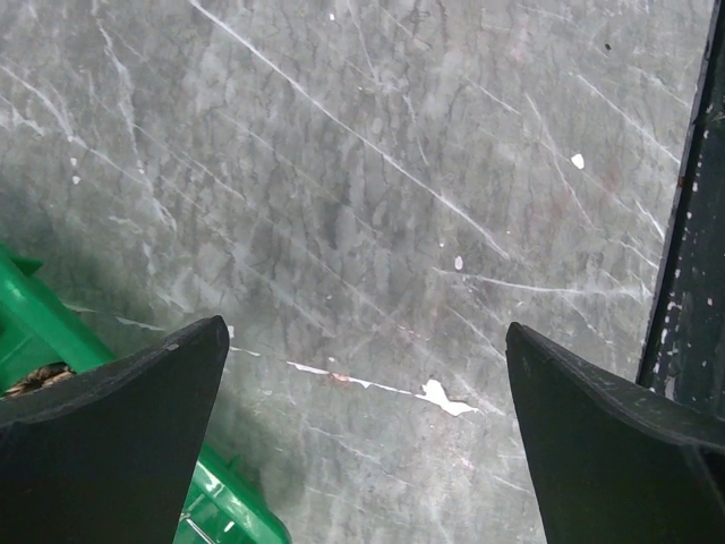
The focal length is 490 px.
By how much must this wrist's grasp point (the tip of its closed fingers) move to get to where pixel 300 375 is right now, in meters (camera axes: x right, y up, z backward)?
(-0.037, -0.042, -0.139)

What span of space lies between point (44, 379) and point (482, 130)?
11.10 inches

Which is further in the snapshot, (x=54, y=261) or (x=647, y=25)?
(x=647, y=25)

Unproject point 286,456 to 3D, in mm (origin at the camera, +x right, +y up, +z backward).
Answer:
(-44, -106, -284)

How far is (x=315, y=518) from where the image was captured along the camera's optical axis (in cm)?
28.2

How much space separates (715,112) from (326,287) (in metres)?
0.29

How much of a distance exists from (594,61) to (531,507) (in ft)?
0.96

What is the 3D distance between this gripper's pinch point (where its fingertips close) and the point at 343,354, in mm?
145

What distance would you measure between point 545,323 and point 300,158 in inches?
7.23

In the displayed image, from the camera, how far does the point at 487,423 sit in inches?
11.67

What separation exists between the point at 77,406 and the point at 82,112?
0.856ft

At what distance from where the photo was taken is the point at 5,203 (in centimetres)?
28.0

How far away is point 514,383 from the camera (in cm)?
13.9

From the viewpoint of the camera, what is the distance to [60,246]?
0.28m

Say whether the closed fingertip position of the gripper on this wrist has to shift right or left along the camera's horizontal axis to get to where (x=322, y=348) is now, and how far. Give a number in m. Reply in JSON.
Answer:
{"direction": "left", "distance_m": 0.024}

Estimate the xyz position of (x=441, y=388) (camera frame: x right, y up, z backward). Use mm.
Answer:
(48, -71, -295)

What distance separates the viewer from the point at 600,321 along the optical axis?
30.8cm

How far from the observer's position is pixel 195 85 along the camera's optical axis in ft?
0.97

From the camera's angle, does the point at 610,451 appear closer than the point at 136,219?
Yes

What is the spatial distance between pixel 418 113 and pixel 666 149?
0.17m

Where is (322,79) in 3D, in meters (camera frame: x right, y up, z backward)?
(-0.024, 0.118, -0.302)

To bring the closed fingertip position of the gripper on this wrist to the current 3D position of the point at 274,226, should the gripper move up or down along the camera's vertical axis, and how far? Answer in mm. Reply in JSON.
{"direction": "up", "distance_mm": 46}

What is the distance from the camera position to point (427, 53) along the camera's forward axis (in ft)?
1.02

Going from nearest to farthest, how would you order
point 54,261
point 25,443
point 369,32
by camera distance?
point 25,443 < point 54,261 < point 369,32

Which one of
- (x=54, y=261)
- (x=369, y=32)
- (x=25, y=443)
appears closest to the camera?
(x=25, y=443)

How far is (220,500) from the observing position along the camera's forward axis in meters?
0.23

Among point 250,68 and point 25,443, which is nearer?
point 25,443
